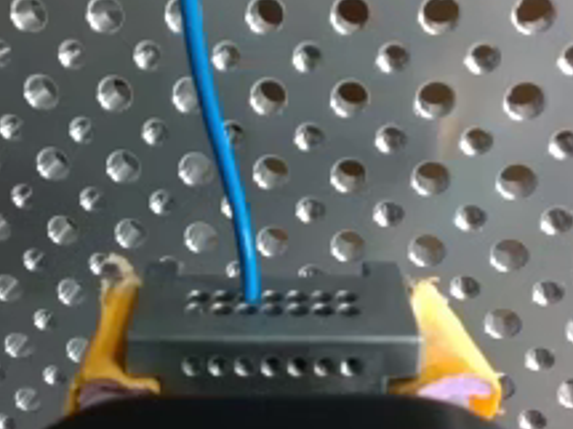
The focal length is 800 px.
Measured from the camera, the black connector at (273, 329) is 11.7 cm away.
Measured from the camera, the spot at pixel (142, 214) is 21.6 cm away.
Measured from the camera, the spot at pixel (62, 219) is 22.4 cm away.
